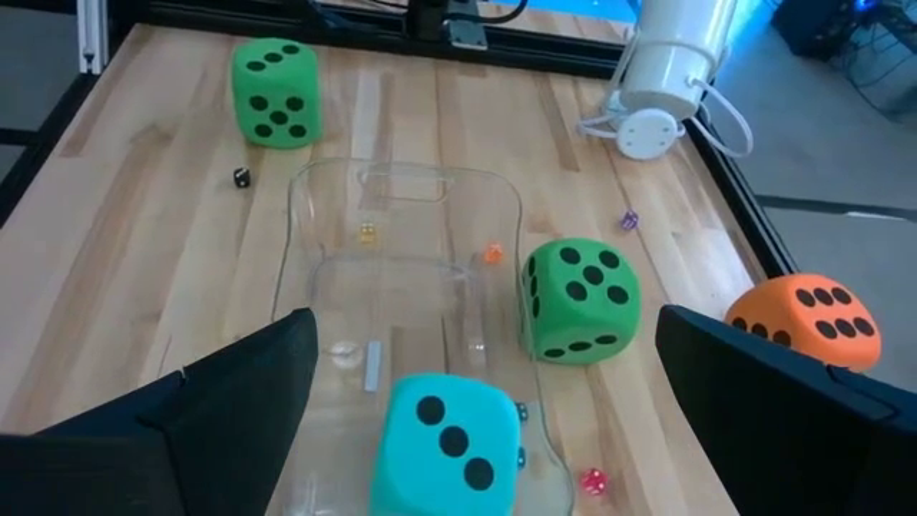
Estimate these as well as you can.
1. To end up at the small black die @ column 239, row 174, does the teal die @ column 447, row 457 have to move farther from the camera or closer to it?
Farther.
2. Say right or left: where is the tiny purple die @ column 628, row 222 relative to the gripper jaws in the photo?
Right.
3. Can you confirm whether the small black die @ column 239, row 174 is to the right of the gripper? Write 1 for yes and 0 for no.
0
